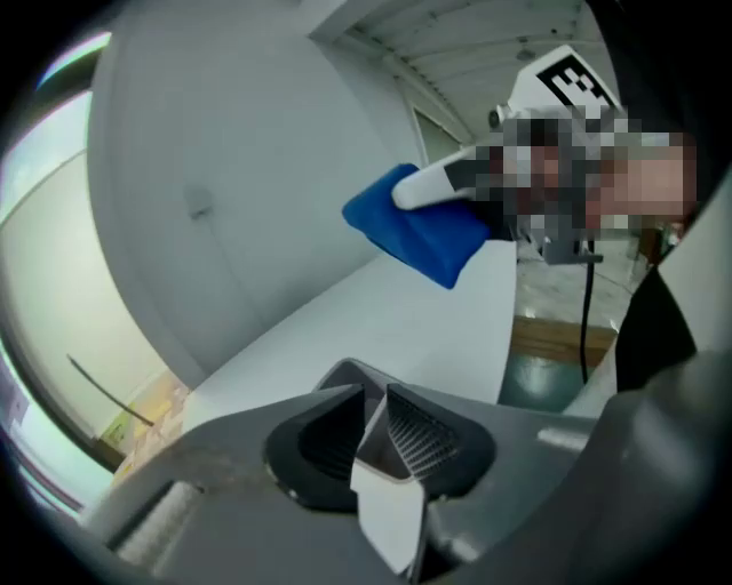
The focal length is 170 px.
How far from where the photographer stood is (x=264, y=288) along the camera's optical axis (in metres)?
0.61

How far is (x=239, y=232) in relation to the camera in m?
0.51

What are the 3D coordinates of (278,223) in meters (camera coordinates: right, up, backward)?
(-0.372, 0.297, -0.614)

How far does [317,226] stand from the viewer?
0.75 meters

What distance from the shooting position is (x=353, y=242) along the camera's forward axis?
935mm

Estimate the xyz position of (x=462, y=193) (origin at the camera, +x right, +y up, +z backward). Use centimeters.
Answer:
(7.4, 8.4, -11.9)

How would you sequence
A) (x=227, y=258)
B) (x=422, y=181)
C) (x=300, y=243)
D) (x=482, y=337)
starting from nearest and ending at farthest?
(x=422, y=181), (x=482, y=337), (x=227, y=258), (x=300, y=243)

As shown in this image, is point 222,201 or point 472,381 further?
point 222,201

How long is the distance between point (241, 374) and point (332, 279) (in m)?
0.58

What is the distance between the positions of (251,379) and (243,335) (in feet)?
0.78

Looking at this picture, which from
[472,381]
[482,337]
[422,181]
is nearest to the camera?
[422,181]

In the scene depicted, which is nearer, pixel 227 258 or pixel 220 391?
pixel 220 391

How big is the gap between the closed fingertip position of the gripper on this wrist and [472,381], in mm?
214

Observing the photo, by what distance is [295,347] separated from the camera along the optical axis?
0.46 meters

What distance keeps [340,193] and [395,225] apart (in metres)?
0.84

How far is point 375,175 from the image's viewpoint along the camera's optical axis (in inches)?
38.51

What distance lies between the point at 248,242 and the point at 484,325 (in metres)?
0.77

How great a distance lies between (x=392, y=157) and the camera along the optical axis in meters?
1.08

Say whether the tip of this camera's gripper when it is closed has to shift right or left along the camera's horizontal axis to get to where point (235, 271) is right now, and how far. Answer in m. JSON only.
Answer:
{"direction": "left", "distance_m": 0.494}

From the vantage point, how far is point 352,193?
34.25 inches

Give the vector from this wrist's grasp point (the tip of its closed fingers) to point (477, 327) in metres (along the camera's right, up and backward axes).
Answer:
(0.210, -0.009, -0.211)

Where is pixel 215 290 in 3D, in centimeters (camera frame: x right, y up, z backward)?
(-53.5, 2.2, -47.7)

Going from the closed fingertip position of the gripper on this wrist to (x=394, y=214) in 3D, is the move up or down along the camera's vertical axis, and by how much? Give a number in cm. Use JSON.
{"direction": "up", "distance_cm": 12.8}

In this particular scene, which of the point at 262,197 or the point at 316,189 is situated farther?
the point at 316,189

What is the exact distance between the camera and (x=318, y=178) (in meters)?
0.70

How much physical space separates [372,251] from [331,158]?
0.58 meters

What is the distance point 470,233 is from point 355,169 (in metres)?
0.99
